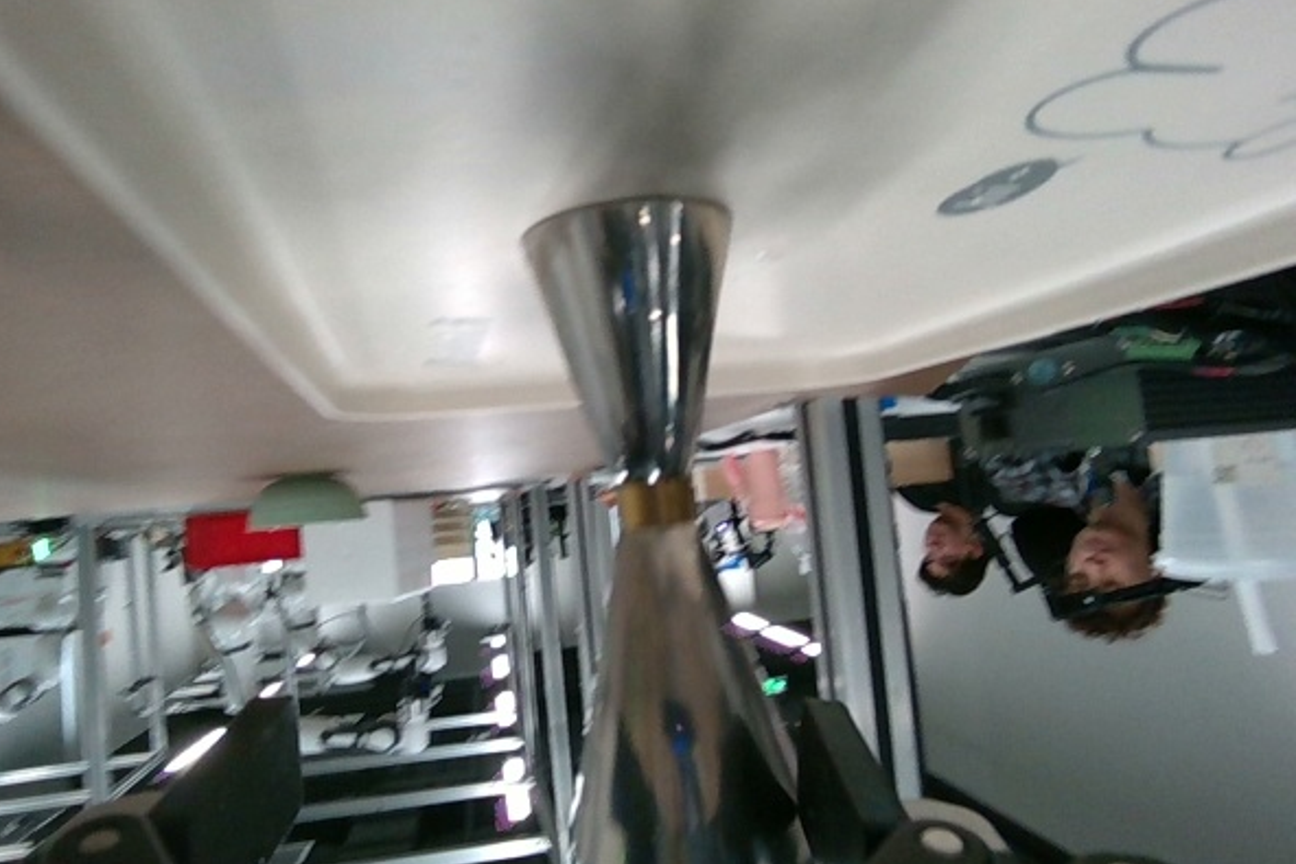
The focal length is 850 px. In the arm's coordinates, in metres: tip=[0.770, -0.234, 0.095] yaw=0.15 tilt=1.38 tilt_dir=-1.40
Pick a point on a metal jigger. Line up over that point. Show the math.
Metal jigger: pixel (686, 808)
Going straight down, the gripper lands at: (498, 258)
Error right in the image ≈ 0.024 m
Error up in the image ≈ 0.023 m (measured in the arm's xy plane; from this camera angle, the point appears below the landing spot)
Image right, in the arm's axes = (cos(yaw), sin(yaw)) = (cos(0.15), sin(0.15)) = (0.989, 0.149)
Image up, in the arm's axes = (-sin(yaw), cos(yaw)) = (-0.149, 0.989)
Move = error right × image right + error up × image up = 0.024 × (0.989, 0.149) + 0.023 × (-0.149, 0.989) = (0.020, 0.026) m
New position = tip + move = (0.770, -0.234) + (0.020, 0.026) = (0.790, -0.208) m
Distance to move = √(0.020² + 0.026²) = 0.033 m
Lined up already (within 0.02 m)? 0.033 ≥ 0.02, so no
